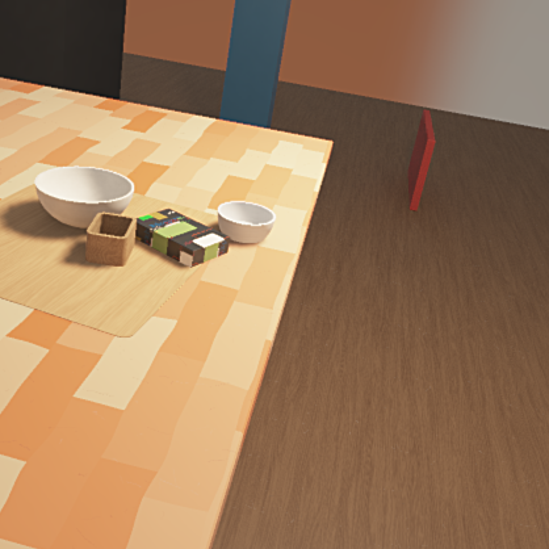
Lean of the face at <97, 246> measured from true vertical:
0°
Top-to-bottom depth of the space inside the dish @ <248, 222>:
29 millimeters
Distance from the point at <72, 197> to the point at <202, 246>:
245 millimeters
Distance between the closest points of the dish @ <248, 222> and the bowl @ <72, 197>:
128 millimeters
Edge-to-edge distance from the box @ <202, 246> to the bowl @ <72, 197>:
19 millimeters
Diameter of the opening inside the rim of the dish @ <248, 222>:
82 millimeters
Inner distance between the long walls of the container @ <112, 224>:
45 millimeters
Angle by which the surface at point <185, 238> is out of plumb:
89°
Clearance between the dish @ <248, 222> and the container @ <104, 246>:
136 millimeters
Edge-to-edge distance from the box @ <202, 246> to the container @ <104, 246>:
15 millimeters
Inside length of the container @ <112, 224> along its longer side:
65 millimeters
